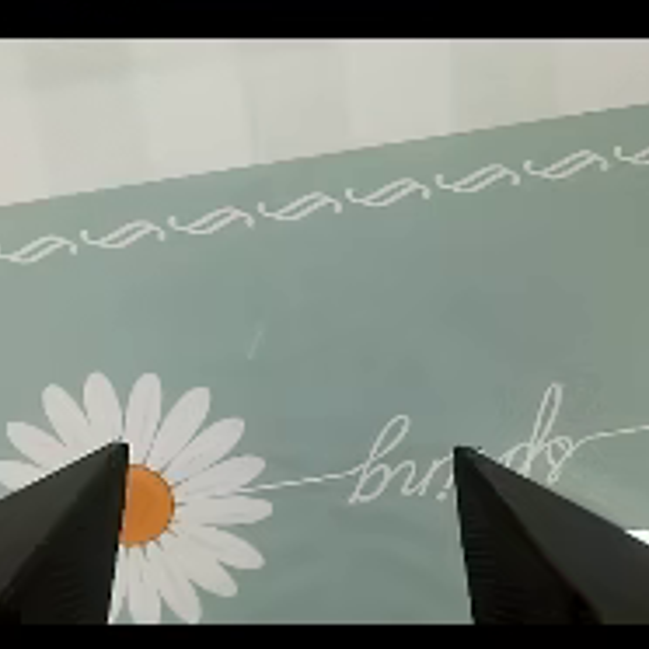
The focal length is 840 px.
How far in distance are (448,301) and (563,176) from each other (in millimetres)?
65

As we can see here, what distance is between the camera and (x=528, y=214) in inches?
13.08

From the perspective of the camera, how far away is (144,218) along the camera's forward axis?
322 millimetres

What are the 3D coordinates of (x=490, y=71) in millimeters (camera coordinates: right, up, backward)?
(62, 95, -317)

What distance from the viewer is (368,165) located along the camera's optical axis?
323 mm

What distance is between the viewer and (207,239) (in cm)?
32.5

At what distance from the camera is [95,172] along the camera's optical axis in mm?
316

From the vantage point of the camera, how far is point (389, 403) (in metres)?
0.346

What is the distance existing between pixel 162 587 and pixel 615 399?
0.689ft

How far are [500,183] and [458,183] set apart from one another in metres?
0.016

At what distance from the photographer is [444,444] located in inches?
13.88

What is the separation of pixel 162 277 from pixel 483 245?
12.7 centimetres

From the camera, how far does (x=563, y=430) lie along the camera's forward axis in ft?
1.163

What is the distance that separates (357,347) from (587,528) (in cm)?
24.6

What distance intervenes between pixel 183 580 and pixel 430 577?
10.9 cm

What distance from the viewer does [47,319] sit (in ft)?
1.079

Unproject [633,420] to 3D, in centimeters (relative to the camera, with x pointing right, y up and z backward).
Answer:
(13.0, -4.0, -35.5)

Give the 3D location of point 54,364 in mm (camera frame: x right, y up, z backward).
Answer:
(-109, -16, -334)
